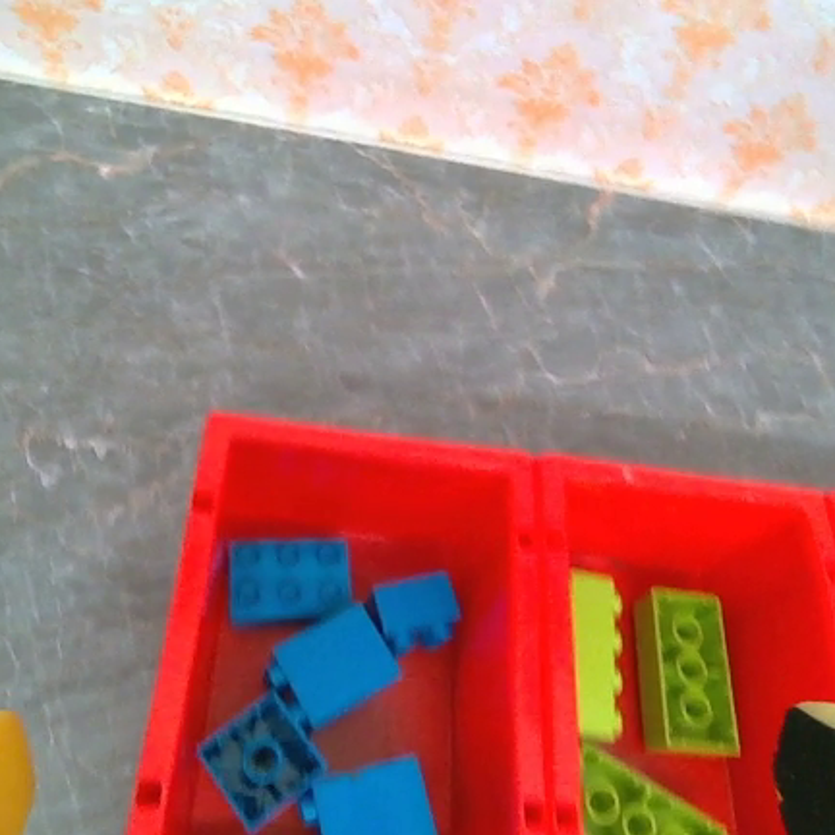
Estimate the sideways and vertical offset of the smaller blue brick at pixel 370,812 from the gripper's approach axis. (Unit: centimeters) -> Shift 0.9 cm left and 14.8 cm down.
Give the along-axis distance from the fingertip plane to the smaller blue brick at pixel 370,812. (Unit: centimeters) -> About 11.2 cm, forward only.
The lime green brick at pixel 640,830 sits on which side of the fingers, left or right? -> Pretty sure it's right.
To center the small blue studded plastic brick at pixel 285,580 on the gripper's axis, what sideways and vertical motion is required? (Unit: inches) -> Go 1.8 in left and 4.0 in down.
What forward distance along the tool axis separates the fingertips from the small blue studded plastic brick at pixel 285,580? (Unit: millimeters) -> About 182 mm.
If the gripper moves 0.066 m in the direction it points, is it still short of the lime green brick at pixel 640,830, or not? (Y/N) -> Y
